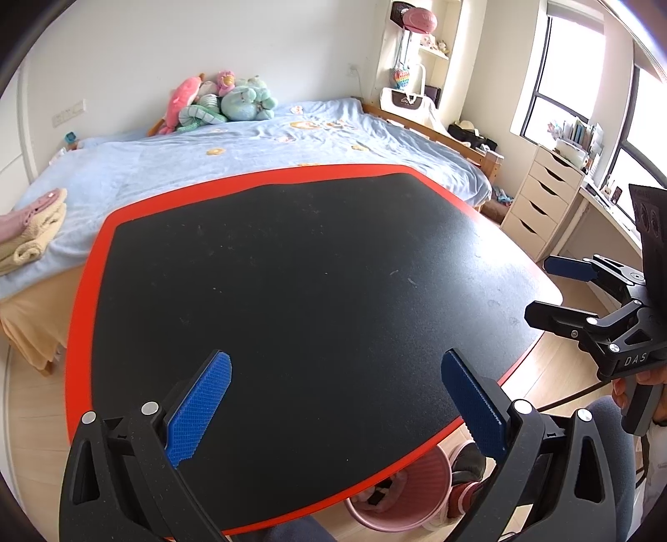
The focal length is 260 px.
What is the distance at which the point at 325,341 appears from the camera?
0.777 feet

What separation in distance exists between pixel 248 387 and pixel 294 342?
2.41 inches

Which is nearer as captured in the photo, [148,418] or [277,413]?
[148,418]

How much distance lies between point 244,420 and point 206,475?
0.194ft

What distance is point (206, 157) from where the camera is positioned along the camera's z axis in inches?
26.73

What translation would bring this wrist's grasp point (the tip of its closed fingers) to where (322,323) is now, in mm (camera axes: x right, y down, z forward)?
(-14, 5, 120)

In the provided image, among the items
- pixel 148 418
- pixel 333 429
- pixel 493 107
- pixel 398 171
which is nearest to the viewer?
pixel 148 418

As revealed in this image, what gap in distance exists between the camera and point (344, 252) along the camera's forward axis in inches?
12.99

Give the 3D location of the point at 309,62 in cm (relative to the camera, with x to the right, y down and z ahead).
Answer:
(-16.5, -135.4, 113.8)

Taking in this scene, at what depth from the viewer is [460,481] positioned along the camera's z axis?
0.427 meters

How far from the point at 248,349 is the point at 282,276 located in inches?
3.84

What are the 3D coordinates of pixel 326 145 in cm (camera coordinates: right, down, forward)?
(-3.9, -50.0, 84.1)

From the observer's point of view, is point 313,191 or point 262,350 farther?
point 313,191

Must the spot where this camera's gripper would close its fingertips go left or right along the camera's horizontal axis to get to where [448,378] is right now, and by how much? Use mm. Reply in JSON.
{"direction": "right", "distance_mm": 48}

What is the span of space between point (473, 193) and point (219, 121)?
118.7 cm

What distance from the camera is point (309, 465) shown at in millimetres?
157

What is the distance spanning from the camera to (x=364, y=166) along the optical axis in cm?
56.4

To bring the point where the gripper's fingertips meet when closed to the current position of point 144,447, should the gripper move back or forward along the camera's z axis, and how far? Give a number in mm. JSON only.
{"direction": "back", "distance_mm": 85}

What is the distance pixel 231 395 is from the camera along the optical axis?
18.6 cm

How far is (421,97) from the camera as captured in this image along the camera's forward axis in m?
1.396

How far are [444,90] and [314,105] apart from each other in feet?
3.496

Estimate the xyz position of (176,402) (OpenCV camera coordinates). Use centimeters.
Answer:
(-5.6, 4.2, 7.0)

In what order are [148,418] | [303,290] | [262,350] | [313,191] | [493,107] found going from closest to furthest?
[148,418] < [262,350] < [303,290] < [313,191] < [493,107]

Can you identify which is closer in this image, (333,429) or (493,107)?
(333,429)

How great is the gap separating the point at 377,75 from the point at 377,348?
1.712 meters

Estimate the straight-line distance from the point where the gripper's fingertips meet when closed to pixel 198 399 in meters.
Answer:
0.073

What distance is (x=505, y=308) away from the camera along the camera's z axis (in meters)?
0.298
